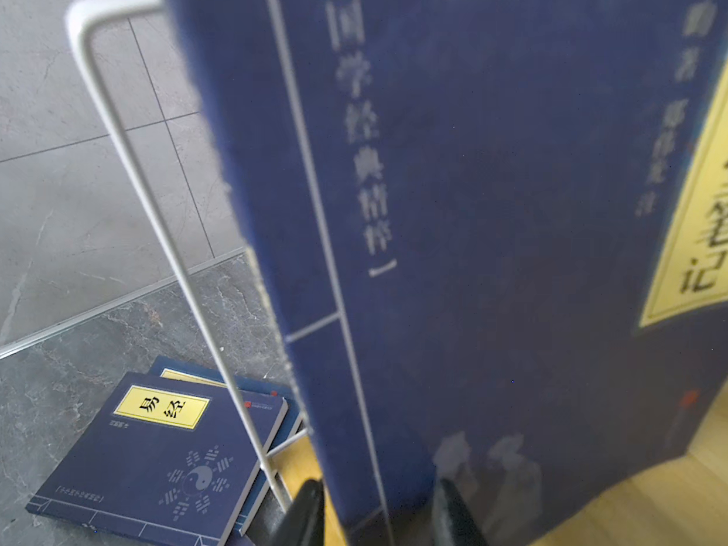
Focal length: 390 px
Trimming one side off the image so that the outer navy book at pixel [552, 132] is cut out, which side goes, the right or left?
right
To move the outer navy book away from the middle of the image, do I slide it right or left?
right
